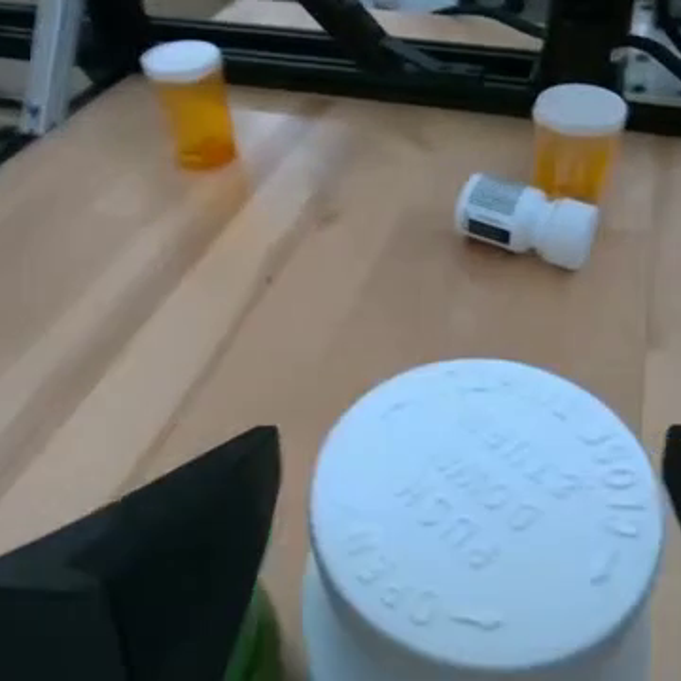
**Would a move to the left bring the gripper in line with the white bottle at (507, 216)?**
No.

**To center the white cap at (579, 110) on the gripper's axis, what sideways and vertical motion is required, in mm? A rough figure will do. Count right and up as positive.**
73, 57

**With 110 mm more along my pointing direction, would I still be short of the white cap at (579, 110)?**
Yes.

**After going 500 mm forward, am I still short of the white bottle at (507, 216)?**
No.

